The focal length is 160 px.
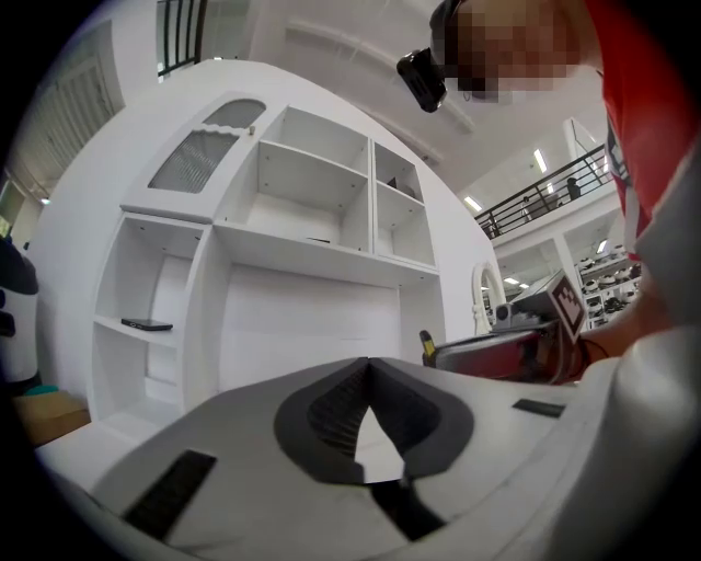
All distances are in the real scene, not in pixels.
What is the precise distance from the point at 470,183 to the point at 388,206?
5.723 meters

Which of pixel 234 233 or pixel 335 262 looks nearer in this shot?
pixel 234 233

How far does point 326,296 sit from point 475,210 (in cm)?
768.8

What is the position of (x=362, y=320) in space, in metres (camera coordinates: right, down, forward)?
(0.031, 0.154, 0.633)

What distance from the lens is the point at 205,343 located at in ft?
0.982

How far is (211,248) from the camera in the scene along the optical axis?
298 mm

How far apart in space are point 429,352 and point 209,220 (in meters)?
0.435

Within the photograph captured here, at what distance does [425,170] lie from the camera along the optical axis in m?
1.321

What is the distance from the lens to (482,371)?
11.0 cm

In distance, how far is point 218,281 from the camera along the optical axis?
36.4 centimetres

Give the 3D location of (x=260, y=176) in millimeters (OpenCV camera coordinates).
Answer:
(-338, -376, 491)

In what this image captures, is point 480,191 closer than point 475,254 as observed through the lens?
No

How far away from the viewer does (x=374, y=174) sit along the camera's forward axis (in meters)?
0.542

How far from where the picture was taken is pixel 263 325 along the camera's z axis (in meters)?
0.477

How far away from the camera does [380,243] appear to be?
0.778 m

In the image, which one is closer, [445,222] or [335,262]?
[335,262]

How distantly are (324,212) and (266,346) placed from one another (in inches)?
22.65

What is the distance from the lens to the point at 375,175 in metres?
0.543

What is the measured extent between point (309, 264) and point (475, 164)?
6.336 meters

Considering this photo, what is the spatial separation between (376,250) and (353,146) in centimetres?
58.7

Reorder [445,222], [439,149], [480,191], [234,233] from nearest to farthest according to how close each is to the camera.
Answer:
[234,233], [445,222], [439,149], [480,191]

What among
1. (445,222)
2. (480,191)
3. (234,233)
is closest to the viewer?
(234,233)

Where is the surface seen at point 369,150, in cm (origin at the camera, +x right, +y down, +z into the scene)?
(6.5, -54.0, 57.8)
